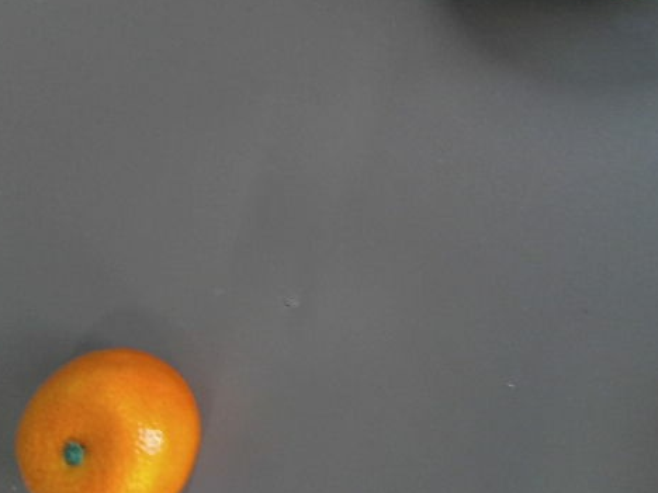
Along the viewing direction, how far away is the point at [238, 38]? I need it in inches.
about 12in
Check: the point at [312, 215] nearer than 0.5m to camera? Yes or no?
yes
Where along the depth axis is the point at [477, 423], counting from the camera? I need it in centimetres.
about 28cm
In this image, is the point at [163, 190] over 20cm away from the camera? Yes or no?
yes
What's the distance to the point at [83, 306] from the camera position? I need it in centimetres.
about 31cm
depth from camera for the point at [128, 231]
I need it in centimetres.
about 31cm
